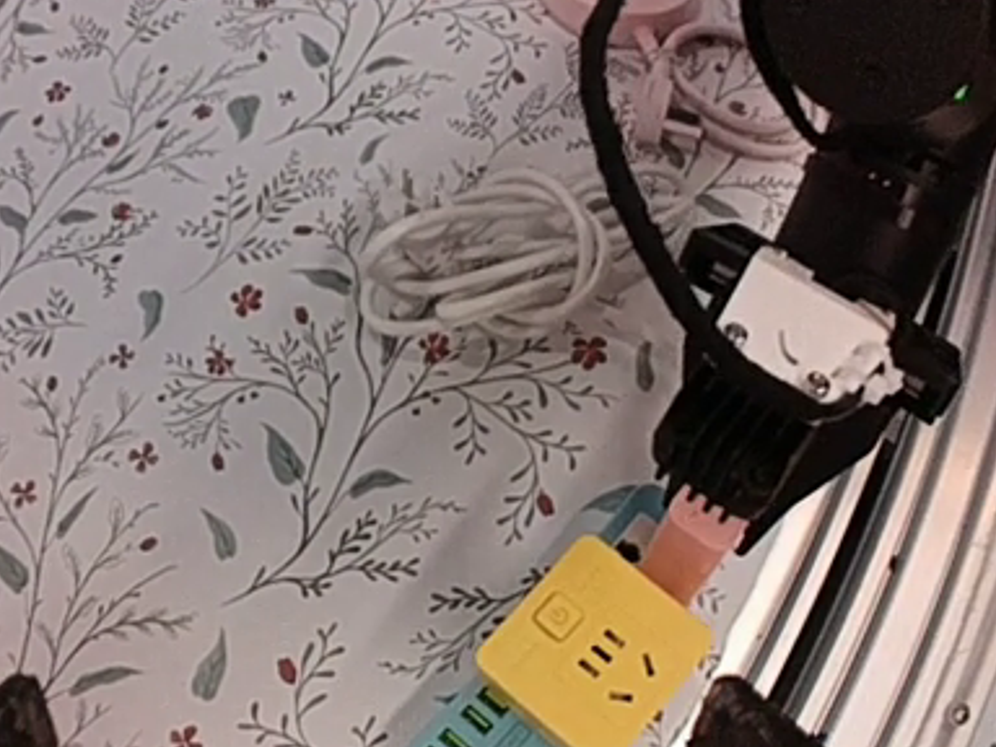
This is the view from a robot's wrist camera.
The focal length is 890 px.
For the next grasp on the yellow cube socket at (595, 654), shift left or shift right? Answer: Right
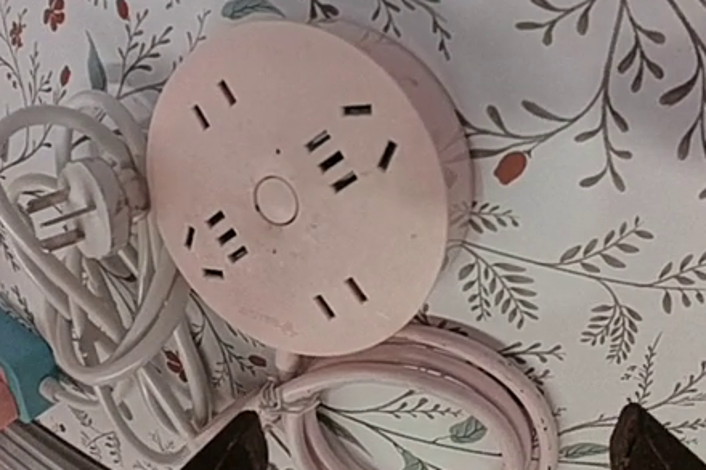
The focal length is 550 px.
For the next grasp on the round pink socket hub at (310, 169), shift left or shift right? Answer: Left
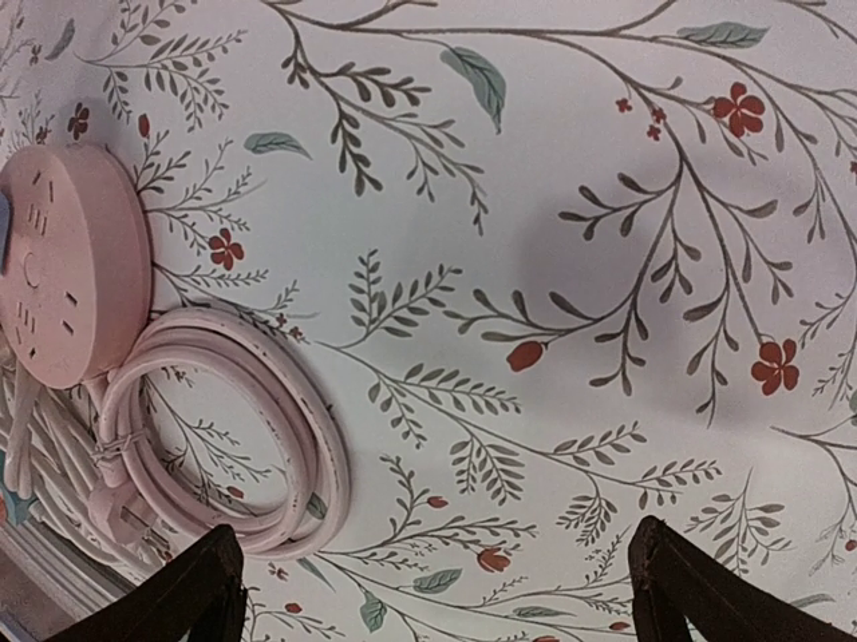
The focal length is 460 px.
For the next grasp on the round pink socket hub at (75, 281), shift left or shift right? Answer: Left
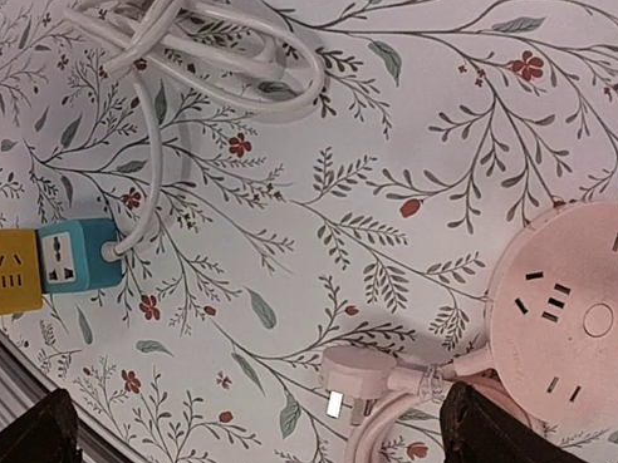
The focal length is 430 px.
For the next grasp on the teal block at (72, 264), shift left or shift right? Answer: Left
